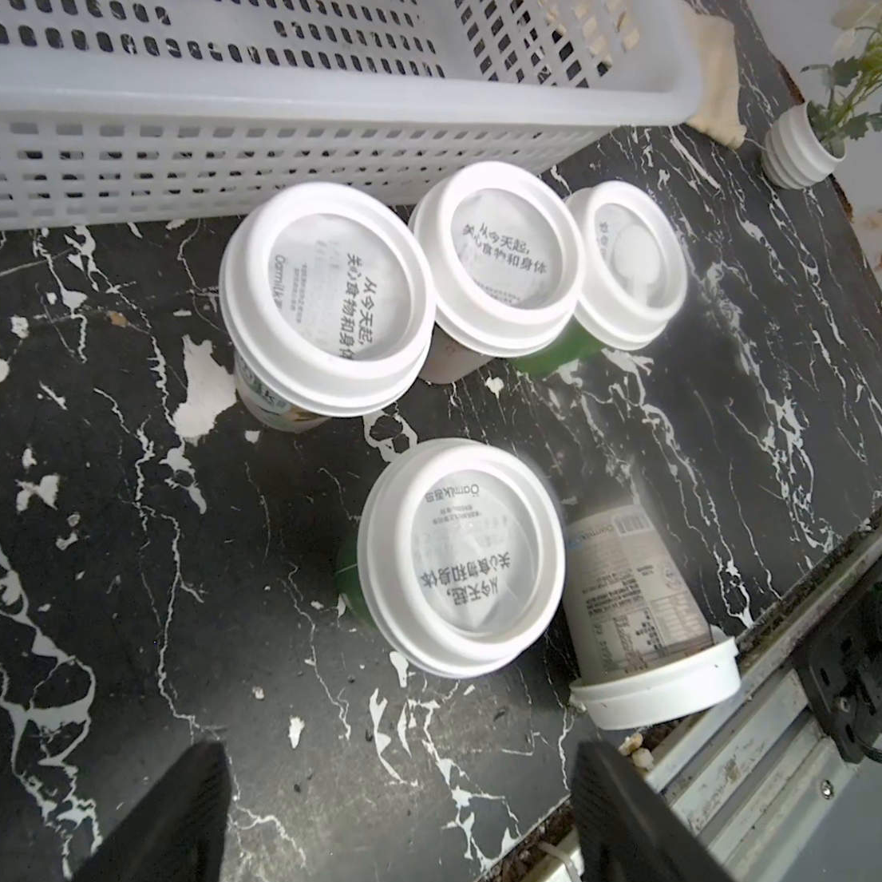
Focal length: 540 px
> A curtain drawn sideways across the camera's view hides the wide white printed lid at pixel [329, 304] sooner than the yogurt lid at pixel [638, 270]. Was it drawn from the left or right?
left
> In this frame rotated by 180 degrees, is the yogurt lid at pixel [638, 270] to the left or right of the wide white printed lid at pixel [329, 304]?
left
